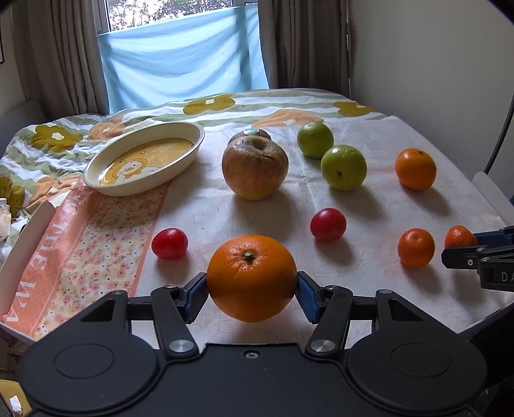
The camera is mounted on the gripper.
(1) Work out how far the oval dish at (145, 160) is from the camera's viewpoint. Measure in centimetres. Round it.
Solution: Around 35 centimetres
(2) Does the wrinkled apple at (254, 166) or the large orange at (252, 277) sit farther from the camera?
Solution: The wrinkled apple
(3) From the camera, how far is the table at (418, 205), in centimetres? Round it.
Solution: Around 24 centimetres
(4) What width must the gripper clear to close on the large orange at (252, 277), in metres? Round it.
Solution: Around 0.05 metres
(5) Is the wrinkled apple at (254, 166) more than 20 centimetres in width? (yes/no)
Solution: No
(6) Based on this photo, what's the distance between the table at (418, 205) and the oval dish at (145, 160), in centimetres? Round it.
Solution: Around 40 centimetres
